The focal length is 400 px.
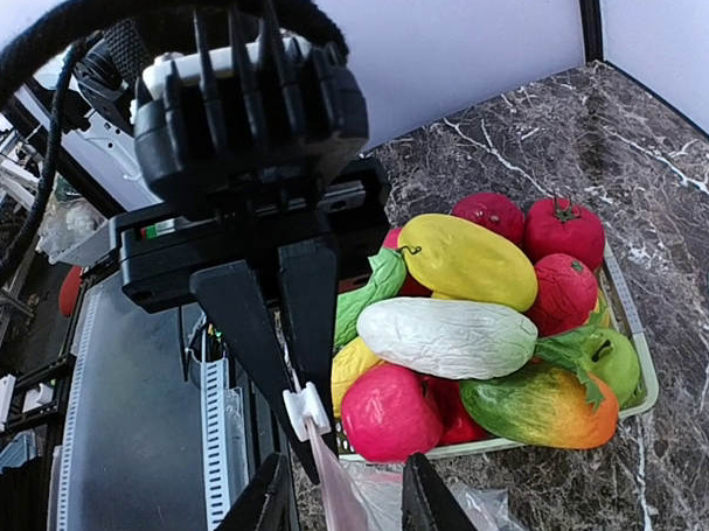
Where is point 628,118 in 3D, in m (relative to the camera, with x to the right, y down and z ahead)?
(0.431, -0.230, 0.497)

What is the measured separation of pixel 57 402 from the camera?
1.994 feet

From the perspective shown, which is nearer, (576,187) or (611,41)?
(576,187)

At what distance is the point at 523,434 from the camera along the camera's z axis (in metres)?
0.236

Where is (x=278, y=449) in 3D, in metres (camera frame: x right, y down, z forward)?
(-0.087, 0.214, 0.425)

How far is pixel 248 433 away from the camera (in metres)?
0.448

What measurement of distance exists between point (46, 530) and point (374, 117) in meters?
0.965

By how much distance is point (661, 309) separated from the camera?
0.339 meters

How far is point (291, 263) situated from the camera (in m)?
0.121

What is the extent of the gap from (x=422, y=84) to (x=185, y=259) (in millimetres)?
632

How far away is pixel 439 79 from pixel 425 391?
0.556 m

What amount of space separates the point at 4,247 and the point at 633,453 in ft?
13.636

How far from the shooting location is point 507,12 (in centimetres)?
56.5

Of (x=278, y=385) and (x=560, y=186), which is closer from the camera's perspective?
(x=278, y=385)

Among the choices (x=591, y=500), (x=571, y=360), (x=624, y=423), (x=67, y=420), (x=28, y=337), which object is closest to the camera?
(x=571, y=360)

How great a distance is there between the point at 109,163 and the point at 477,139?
2.149ft

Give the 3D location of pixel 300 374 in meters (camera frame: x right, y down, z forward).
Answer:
(-0.016, 0.033, 0.119)

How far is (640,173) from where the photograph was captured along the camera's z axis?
43.9cm

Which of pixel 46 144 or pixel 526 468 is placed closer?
pixel 526 468

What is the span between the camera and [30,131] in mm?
517

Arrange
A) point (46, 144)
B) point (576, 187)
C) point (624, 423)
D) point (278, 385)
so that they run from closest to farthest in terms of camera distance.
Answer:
point (278, 385), point (624, 423), point (576, 187), point (46, 144)

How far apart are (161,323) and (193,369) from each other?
13.8 cm

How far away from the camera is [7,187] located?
91.2 centimetres
